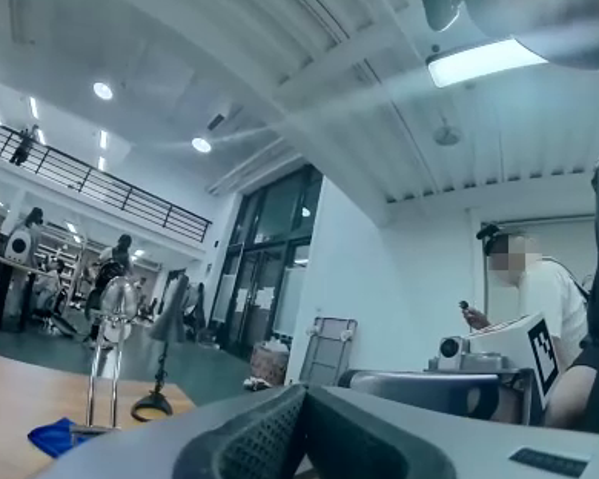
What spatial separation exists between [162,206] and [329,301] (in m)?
4.86

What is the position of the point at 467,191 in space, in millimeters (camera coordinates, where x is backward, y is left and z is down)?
(-2296, -1882, -599)

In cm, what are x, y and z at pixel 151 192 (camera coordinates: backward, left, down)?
(-527.1, 366.1, -125.2)

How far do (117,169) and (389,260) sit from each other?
6.09 metres

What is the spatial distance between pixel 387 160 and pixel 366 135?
39.3 centimetres

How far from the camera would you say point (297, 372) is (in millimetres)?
2845

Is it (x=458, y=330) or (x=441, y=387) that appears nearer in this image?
(x=441, y=387)

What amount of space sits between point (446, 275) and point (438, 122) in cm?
151.1

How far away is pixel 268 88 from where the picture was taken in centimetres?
159.8

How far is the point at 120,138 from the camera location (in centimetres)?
469.5

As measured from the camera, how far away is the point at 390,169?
2356 mm

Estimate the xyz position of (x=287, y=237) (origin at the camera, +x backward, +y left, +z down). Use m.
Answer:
(-4.512, 0.223, -0.049)

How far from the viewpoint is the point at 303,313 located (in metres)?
3.21

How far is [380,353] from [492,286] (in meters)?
1.41

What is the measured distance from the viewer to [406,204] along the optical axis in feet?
9.09

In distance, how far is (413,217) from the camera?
107.37 inches

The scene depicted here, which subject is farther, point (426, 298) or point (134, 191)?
point (134, 191)

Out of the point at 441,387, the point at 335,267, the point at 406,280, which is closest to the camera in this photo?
the point at 441,387

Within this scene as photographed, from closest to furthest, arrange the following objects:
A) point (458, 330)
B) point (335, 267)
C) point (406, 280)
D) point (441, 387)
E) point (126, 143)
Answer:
point (441, 387)
point (458, 330)
point (406, 280)
point (335, 267)
point (126, 143)

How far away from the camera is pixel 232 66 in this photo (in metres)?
1.39

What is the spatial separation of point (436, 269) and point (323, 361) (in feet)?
5.78

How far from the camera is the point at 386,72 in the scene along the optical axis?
1.44 metres

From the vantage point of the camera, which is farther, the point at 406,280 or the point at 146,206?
the point at 146,206
